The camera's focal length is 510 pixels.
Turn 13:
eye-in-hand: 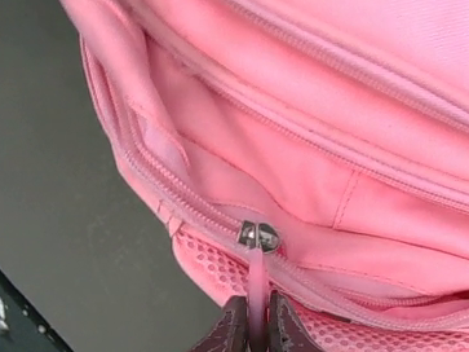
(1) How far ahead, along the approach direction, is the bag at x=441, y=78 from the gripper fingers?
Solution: Roughly 5.6 cm ahead of the tips.
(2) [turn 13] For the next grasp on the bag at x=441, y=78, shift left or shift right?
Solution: For the bag at x=441, y=78, it's right.
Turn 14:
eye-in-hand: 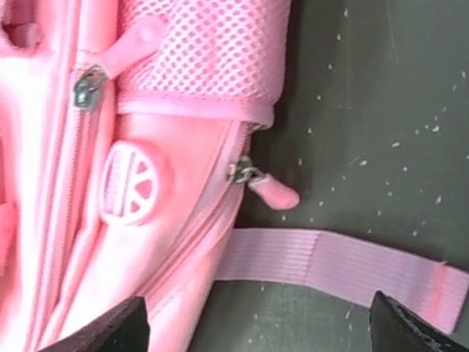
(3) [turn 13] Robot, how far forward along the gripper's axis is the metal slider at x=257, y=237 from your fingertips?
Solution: About 2.2 cm along the axis.
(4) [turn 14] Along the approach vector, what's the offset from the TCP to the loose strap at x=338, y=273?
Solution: The loose strap at x=338, y=273: 5.5 cm.
